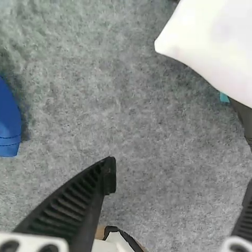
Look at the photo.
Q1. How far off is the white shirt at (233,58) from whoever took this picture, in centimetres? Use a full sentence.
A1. The depth of the white shirt at (233,58) is 12.1 centimeters.

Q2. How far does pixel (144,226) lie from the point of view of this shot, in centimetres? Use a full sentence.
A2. From the viewpoint of this photo, pixel (144,226) is 23.5 centimeters away.

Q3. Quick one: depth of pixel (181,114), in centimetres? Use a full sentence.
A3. The depth of pixel (181,114) is 20.0 centimeters.

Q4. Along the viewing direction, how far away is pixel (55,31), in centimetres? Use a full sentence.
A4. Along the camera's viewing axis, pixel (55,31) is 18.1 centimeters out.

